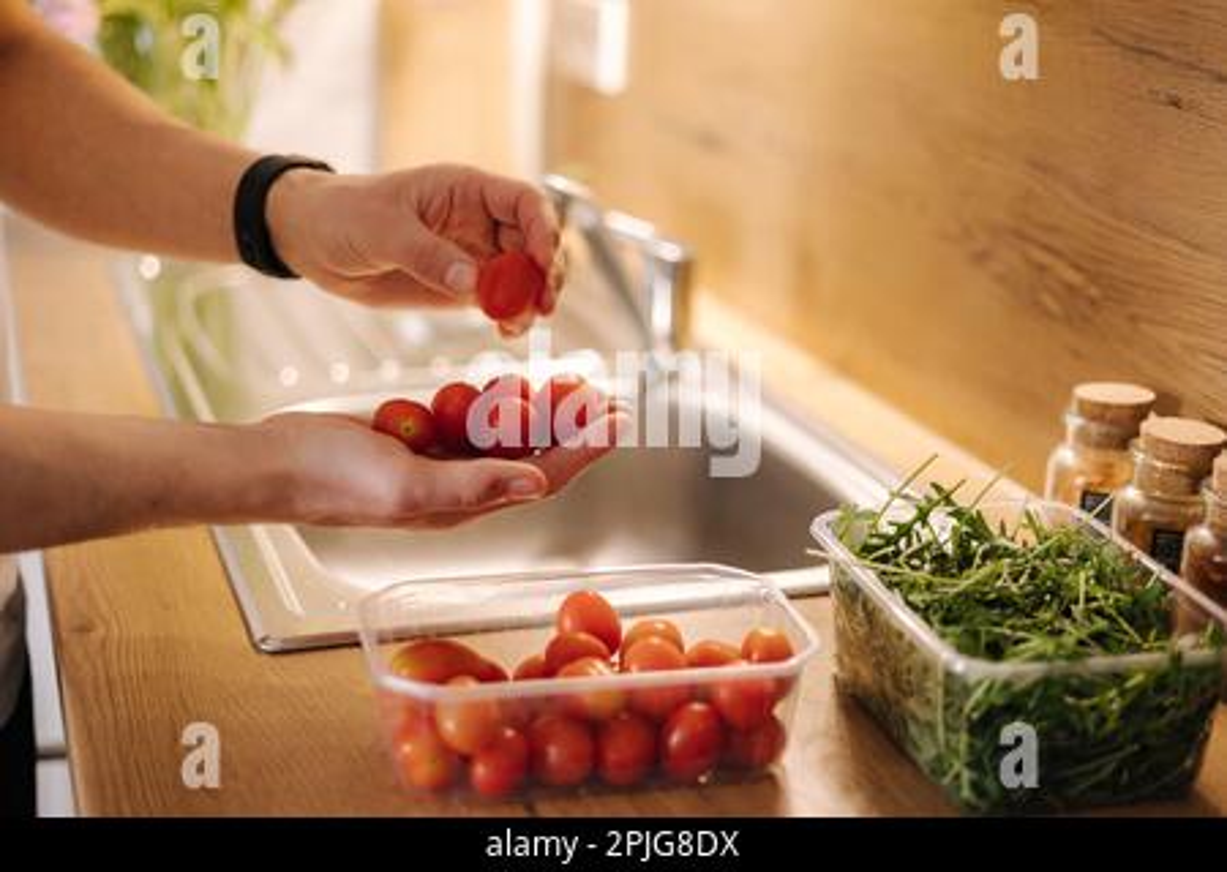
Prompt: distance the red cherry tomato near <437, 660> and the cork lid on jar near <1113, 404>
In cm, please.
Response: about 36.2 cm

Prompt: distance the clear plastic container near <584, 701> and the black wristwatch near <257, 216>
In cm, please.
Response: about 39.1 cm

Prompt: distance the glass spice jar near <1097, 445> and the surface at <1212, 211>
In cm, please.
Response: about 12.3 cm

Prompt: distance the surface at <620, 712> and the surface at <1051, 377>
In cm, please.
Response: about 41.0 cm

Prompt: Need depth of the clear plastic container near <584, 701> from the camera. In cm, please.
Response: about 99.5 cm

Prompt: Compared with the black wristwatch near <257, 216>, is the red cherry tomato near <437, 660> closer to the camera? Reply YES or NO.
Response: YES

